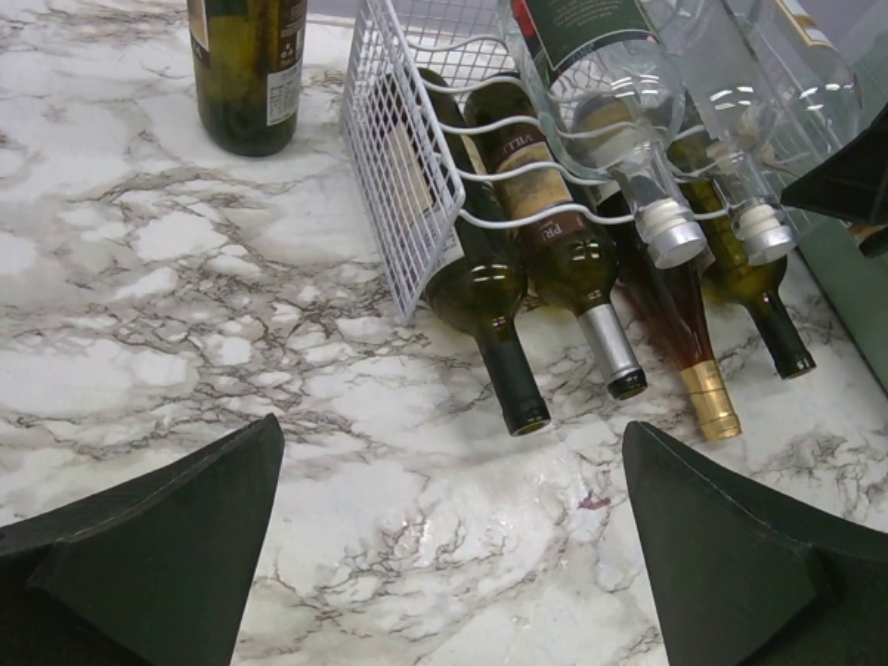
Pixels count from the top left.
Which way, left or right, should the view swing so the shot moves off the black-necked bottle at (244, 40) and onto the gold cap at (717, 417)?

Right.

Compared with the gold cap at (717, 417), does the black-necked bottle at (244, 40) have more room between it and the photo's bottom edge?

Yes.

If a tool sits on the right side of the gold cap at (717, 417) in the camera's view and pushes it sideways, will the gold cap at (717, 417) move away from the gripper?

No.

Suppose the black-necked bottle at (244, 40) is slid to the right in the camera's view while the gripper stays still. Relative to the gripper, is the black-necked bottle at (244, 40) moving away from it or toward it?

Toward it.

